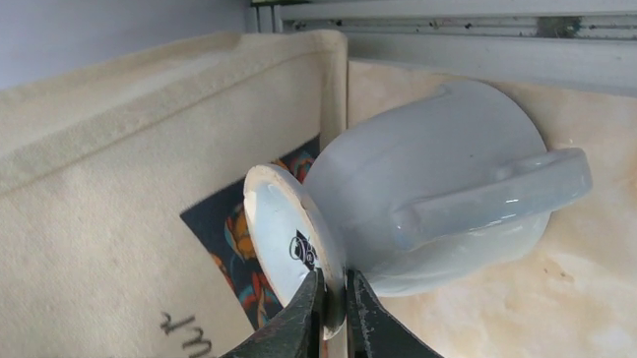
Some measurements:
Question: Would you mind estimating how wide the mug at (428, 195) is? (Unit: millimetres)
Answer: 70 millimetres

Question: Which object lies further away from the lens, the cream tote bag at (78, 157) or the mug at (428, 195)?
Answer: The cream tote bag

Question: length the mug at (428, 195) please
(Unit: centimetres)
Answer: 12.1 centimetres

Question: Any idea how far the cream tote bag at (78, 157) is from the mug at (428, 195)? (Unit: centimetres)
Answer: 13.9 centimetres

